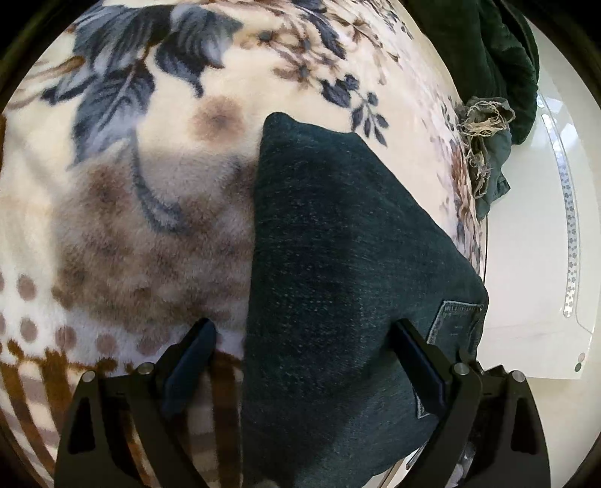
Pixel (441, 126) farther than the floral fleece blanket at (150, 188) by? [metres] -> 0.189 m
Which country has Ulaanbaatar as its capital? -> Mongolia
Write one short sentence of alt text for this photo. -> A gripper reaches toward dark denim clothing lying on a cream blanket with a floral pattern.
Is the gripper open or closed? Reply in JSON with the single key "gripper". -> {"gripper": "open"}
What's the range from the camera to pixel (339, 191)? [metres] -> 0.107 m
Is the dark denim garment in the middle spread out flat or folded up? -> Folded up
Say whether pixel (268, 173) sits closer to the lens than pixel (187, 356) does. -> no
